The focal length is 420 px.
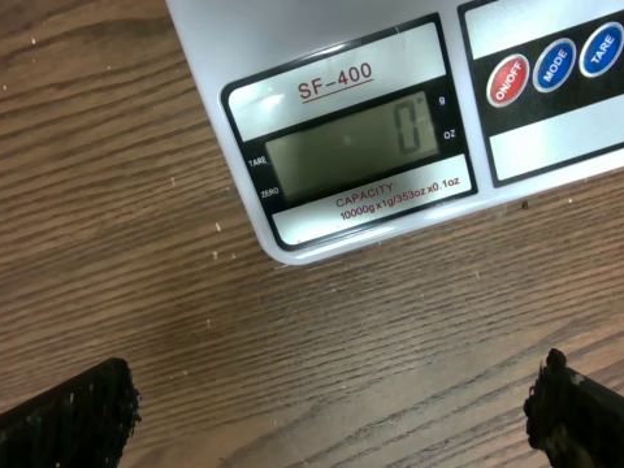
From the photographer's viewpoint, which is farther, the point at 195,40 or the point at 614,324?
the point at 614,324

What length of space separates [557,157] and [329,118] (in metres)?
0.074

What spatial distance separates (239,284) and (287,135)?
6.2cm

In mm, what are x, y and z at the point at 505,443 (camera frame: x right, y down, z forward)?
(80, 87, 169)

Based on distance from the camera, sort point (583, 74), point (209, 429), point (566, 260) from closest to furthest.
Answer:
1. point (583, 74)
2. point (566, 260)
3. point (209, 429)

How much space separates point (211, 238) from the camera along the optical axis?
160 mm

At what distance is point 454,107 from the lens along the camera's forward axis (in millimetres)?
126

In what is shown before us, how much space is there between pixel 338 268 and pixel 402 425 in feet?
0.237

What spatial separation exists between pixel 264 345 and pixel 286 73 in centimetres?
10.1

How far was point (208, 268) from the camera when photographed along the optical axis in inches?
6.40

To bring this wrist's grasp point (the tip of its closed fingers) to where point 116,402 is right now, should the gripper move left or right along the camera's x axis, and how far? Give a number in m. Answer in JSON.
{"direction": "left", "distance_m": 0.047}

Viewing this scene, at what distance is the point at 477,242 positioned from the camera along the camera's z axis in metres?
0.153

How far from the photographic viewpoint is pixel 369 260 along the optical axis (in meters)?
0.157

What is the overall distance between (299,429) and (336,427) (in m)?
0.015

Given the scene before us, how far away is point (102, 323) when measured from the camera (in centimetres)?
17.0

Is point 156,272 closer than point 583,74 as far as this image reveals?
No

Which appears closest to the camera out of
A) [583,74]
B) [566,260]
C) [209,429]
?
[583,74]

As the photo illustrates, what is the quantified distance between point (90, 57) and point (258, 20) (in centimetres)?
6.7

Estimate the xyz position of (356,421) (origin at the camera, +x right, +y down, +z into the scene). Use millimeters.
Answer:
(19, 77, 172)

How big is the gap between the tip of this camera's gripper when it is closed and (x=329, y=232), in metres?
0.057

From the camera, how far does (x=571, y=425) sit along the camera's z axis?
0.265 ft

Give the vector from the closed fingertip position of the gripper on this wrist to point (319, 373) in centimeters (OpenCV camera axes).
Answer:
(-0.3, 2.2, 7.3)

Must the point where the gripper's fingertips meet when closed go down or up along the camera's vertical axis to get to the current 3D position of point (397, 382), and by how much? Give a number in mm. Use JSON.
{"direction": "down", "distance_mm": 26}

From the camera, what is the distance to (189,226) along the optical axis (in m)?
0.160

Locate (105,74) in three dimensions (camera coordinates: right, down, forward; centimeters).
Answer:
(-7.1, -5.5, 15.0)

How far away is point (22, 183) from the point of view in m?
0.161
